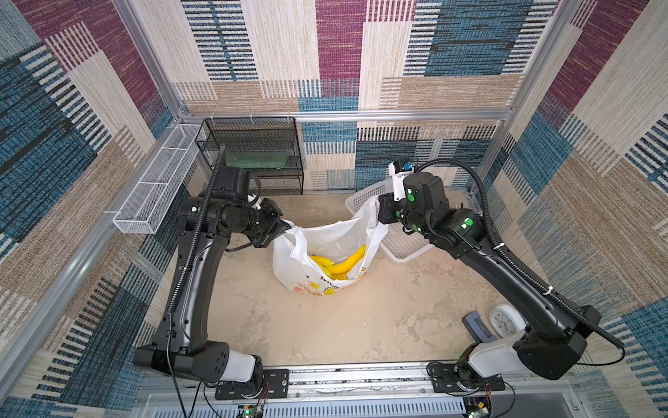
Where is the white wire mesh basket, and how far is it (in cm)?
(142, 212), 71.3 cm
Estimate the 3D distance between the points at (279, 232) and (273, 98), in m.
0.548
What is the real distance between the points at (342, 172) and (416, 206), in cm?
73.0
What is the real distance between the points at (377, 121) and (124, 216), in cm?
85.2
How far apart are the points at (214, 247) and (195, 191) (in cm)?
74.5
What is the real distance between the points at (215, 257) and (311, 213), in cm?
75.0
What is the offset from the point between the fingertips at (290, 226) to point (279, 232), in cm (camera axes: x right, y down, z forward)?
-1.5, 1.1, -6.2
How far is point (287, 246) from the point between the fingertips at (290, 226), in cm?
7.4
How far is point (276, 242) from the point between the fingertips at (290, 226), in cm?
8.2
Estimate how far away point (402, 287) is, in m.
0.936
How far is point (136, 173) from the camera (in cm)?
74.2
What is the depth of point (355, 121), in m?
1.007
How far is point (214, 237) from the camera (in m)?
0.426
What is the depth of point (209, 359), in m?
0.415
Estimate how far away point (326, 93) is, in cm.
91.3
